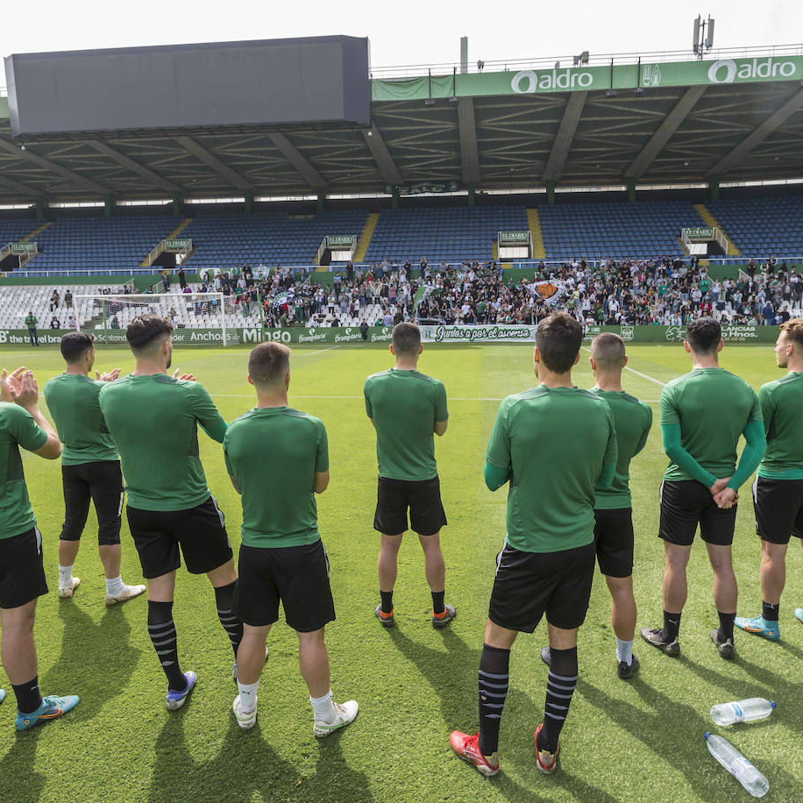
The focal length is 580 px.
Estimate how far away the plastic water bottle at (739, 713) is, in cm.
354.3
